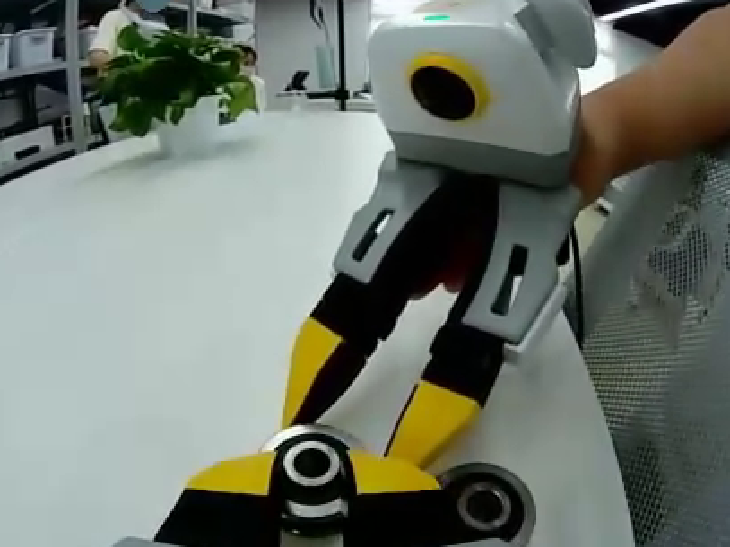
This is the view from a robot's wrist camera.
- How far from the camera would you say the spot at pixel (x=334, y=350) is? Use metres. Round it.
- 0.14 metres
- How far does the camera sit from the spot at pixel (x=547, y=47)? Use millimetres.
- 99 millimetres
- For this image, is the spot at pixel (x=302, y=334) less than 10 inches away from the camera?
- yes
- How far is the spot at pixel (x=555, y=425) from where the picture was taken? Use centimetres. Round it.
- 16 centimetres
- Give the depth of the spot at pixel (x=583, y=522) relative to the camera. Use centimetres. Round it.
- 11 centimetres
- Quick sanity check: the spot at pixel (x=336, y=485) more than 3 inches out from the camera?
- yes
